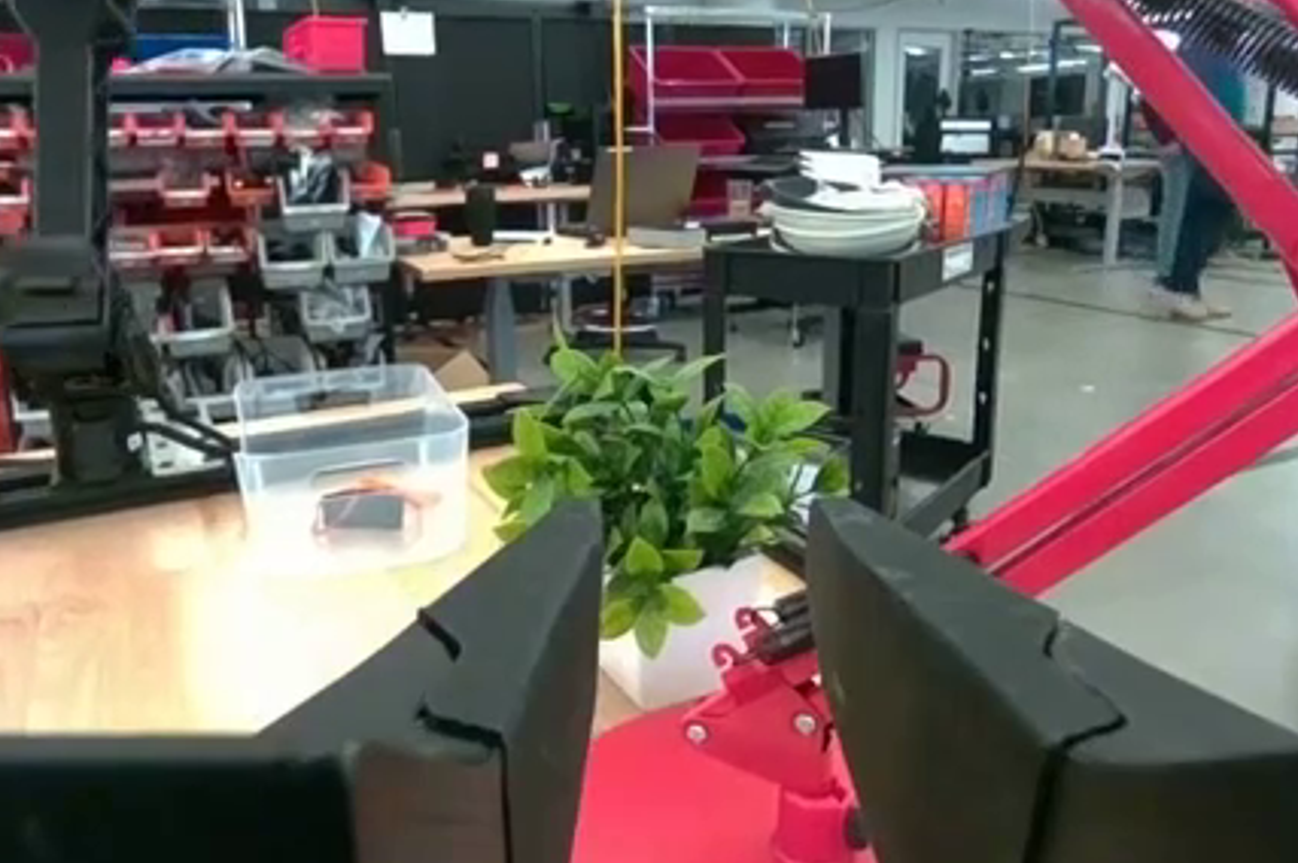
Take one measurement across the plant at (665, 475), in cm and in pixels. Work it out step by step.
Real size: about 11.3 cm
Edge pixels: (550, 363), (747, 554)
Size in the image = sqrt((747 - 550)^2 + (554 - 363)^2) = 274 px
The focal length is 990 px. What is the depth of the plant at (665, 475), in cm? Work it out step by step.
Depth = focal length * real size / size in the image = 990 * 11.3 / 274 = 40.8 cm
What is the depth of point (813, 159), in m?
2.19
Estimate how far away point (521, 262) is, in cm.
238.0
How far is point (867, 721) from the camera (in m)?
0.09
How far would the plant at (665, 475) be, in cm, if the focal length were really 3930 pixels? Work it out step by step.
Depth = focal length * real size / size in the image = 3930 * 11.3 / 274 = 162.1 cm
